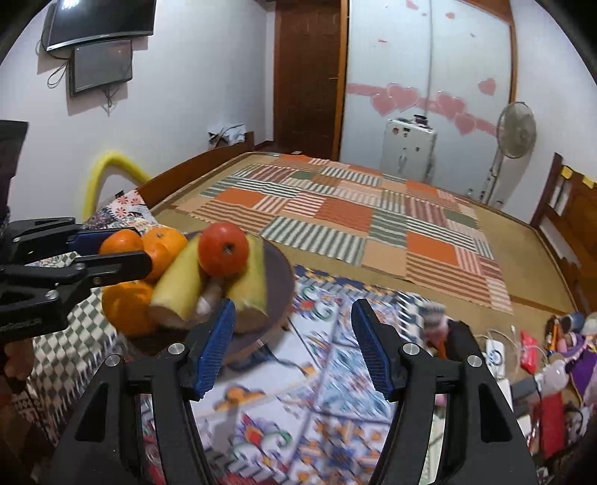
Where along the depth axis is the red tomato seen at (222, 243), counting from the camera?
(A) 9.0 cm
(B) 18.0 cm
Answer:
B
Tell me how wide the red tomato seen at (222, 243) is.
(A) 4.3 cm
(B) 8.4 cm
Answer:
A
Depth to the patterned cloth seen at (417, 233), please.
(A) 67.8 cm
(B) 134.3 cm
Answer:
A
